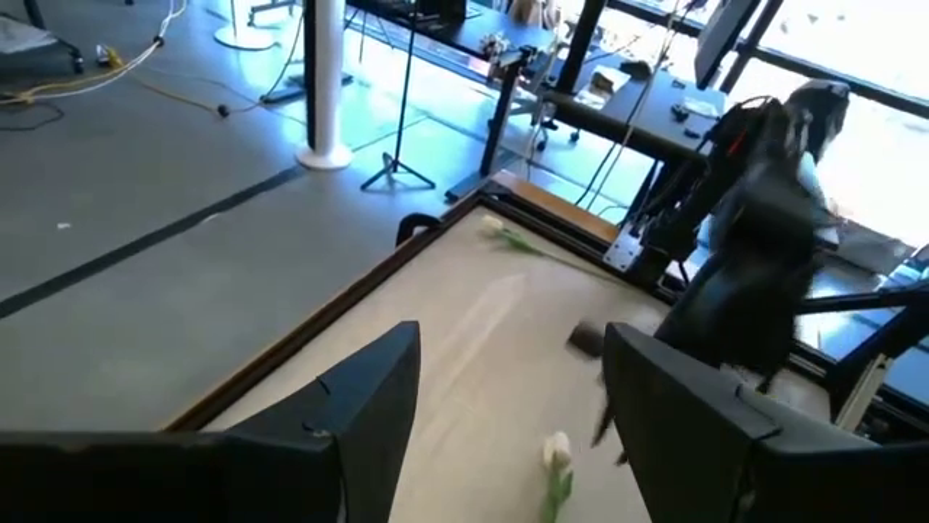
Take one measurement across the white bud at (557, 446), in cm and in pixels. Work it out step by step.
Real span ≈ 4.6 cm
Edges: (557, 432), (557, 468)
Span in the image = 468 − 432 = 36 px
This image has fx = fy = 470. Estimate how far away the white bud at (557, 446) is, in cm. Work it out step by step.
Distance = focal length × real span ÷ span in the image = 470 × 4.6 ÷ 36 = 60.1 cm
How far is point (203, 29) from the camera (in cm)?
343.1
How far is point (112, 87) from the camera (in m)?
2.640
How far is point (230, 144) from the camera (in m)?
2.481
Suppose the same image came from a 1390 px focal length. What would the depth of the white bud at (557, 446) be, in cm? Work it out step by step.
Distance = focal length × real span ÷ span in the image = 1390 × 4.6 ÷ 36 = 177.6 cm
